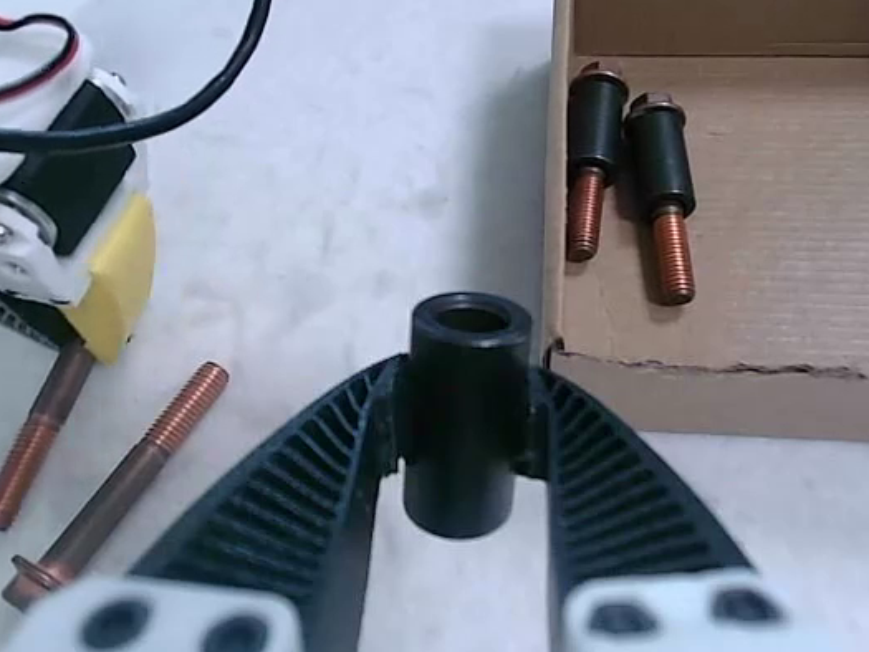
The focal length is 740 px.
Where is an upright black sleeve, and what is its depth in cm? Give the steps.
Location: (469, 429)
Edges: (464, 293), (464, 538)
Apparent span = 538 − 293 = 245 px
Real span ≈ 4.2 cm
Depth = focal length × real span / apparent span = 740 × 4.2 / 245 = 12.7 cm
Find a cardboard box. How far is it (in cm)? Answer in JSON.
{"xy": [770, 379], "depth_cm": 17.3}
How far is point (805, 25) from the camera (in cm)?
26.5
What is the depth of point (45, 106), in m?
0.17
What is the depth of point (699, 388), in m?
0.18
